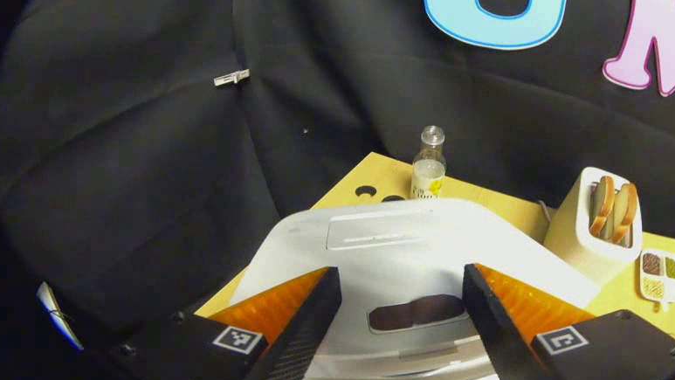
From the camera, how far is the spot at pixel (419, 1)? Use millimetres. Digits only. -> 412
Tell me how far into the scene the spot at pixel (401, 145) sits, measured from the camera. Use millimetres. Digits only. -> 648
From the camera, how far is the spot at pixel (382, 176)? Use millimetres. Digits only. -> 653
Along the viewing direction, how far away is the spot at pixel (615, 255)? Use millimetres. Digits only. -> 226
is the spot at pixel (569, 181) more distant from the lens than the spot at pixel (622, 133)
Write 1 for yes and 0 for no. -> 1
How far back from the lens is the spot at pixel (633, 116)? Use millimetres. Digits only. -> 286
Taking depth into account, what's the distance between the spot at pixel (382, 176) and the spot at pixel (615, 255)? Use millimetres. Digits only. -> 520
